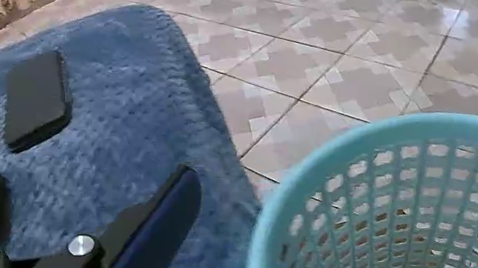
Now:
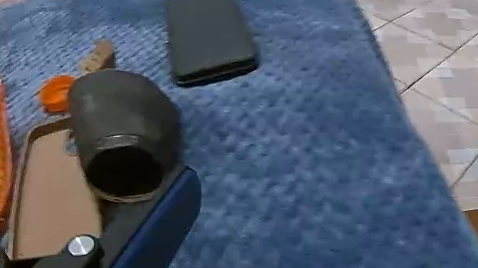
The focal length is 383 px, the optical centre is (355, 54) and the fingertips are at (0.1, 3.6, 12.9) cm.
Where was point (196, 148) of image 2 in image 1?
[19, 207]
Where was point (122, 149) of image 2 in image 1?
out of view
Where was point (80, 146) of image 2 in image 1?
out of view
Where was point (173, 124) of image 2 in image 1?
out of view
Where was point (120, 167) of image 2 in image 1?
out of view
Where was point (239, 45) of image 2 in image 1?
[54, 105]
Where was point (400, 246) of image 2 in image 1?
out of view
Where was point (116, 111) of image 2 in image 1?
out of view
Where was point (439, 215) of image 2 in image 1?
[202, 254]
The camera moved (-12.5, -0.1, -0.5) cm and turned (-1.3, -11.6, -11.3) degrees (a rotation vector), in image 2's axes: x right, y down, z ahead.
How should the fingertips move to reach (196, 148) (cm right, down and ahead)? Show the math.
In image 1: (19, 207)
Lens distortion: too large to triangulate
Depth by eye: about 24.6 cm
Right of the camera: about -11.2 cm
Down from the camera: about 6.7 cm
From the fingertips = (right, down, depth) - fingertips = (-11.2, 6.7, 24.6) - (0.1, 3.6, 12.9) = (-11.3, 3.1, 11.7) cm
Between the fingers? no
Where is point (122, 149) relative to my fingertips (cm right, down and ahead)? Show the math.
In image 1: out of view, so can't triangulate
Depth by eye: about 17.9 cm
Right of the camera: about -12.9 cm
Down from the camera: about 5.3 cm
From the fingertips = (right, down, depth) - fingertips = (-12.9, 5.3, 17.9) - (0.1, 3.6, 12.9) = (-13.0, 1.7, 5.0) cm
Between the fingers? no
